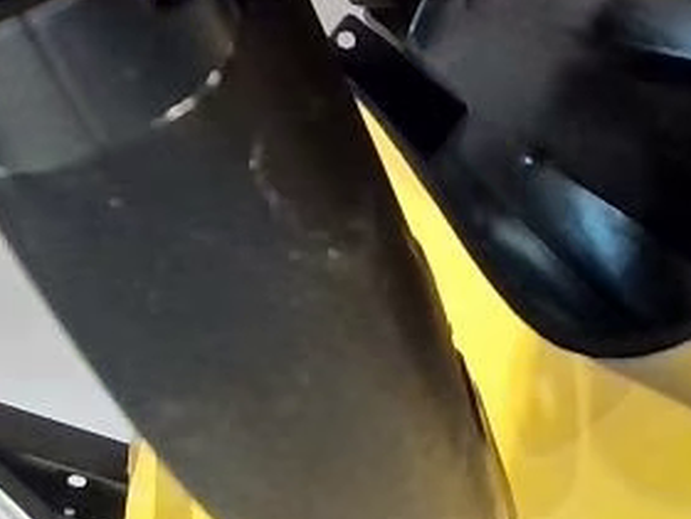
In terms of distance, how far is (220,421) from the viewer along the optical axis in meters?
0.066

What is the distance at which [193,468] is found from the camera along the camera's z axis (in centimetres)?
7.0

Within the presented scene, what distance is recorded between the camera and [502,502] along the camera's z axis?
0.300 feet

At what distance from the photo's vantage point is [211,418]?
0.066 m

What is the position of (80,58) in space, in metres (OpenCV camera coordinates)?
(-0.017, -0.013, 0.049)

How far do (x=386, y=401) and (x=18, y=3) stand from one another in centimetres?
4.3

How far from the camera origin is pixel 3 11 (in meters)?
0.047

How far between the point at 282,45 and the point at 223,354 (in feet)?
0.082

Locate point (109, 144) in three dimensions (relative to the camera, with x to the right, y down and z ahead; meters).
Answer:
(-0.016, -0.008, 0.051)

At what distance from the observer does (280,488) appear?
72 millimetres

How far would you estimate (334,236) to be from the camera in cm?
5.8

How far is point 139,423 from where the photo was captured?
0.218ft

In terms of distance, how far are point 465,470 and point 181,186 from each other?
0.150 ft

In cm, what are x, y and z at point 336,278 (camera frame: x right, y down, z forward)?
(-0.1, 0.1, 5.9)

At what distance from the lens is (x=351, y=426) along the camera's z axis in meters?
0.068
